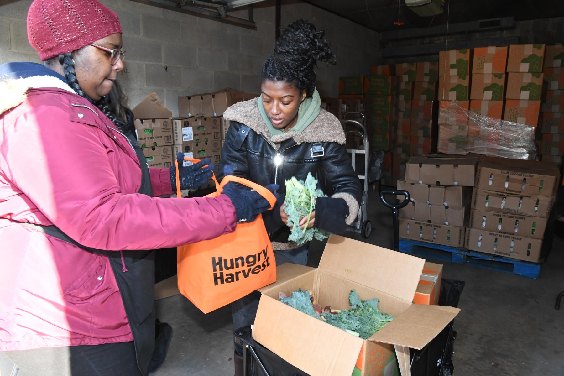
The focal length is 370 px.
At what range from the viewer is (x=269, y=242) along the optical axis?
1.34 metres

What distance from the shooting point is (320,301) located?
1.72 metres

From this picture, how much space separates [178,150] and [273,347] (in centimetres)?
295

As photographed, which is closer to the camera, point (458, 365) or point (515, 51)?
point (458, 365)

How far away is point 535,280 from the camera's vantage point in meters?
3.26

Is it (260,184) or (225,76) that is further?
(225,76)

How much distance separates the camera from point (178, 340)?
2436mm

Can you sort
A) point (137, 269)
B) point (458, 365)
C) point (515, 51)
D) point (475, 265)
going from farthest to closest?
1. point (515, 51)
2. point (475, 265)
3. point (458, 365)
4. point (137, 269)

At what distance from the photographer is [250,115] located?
62.9 inches

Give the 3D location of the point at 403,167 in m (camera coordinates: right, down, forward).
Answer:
(2.24, -0.37, 6.87)

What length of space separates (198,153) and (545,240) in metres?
3.42

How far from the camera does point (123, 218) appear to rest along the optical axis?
85 centimetres

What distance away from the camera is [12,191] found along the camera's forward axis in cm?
88

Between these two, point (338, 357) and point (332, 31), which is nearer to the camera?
point (338, 357)

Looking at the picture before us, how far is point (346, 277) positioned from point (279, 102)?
0.80 metres

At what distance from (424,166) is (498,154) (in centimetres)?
146

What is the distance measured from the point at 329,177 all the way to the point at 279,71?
1.65ft

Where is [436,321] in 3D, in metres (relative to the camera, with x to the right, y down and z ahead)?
(0.48, 0.42, 1.17)

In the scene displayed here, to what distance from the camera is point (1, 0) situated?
2.86 m

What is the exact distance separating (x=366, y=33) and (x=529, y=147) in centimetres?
436

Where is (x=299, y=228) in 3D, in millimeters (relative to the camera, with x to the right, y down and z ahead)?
(63, 146, 1354)

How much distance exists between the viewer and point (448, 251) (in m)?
3.73

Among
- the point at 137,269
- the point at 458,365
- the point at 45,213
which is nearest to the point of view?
the point at 45,213
